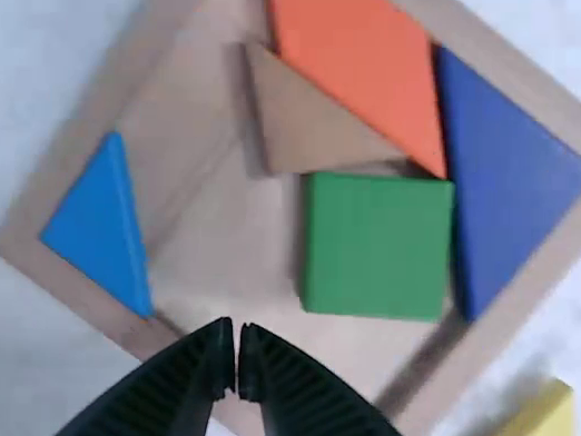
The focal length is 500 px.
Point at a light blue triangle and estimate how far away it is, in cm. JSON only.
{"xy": [102, 223], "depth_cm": 13.0}
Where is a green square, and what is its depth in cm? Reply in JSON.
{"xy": [376, 245], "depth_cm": 12.6}
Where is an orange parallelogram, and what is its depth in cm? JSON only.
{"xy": [363, 61], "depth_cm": 12.1}
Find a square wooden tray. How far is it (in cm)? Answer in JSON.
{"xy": [191, 161], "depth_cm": 13.2}
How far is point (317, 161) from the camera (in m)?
0.126
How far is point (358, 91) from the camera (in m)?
0.122
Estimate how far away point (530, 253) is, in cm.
12.6
